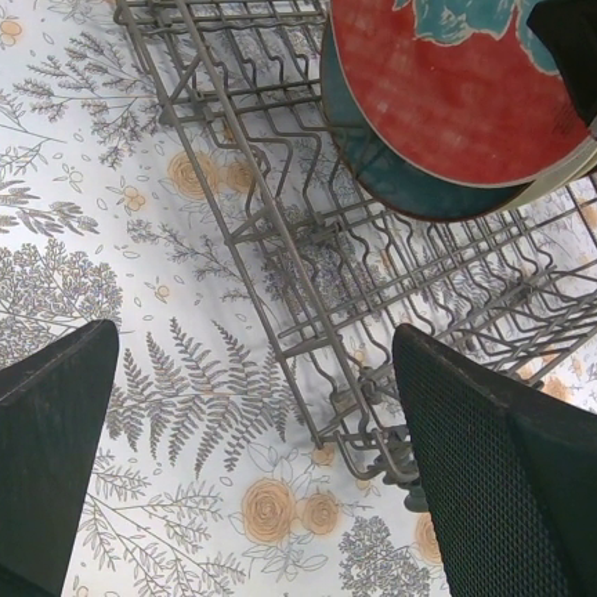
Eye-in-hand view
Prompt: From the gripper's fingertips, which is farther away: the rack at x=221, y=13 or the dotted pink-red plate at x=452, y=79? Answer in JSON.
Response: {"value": "rack"}

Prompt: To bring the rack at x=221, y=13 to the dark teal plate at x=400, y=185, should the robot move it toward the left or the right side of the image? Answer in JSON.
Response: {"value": "right"}

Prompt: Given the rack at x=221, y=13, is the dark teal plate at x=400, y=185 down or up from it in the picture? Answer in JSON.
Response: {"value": "down"}

